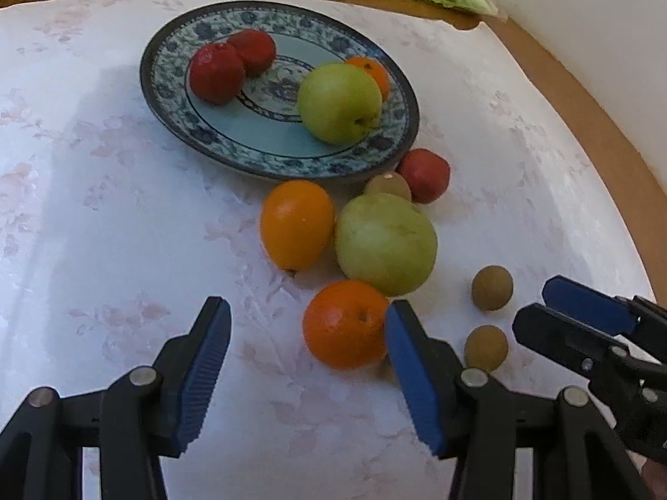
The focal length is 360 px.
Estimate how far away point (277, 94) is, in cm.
21.5
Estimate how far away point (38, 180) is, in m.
0.146
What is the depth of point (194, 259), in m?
0.151
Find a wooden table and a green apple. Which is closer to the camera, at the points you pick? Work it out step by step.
Wooden table: pixel (604, 141), depth: about 39.6 cm
Green apple: pixel (339, 103), depth: about 17.1 cm
Comparison: 17.1 < 39.6
Answer: green apple
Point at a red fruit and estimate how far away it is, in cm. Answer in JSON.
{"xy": [424, 175], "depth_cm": 18.4}
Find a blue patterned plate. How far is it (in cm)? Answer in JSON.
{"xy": [170, 100], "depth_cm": 18.3}
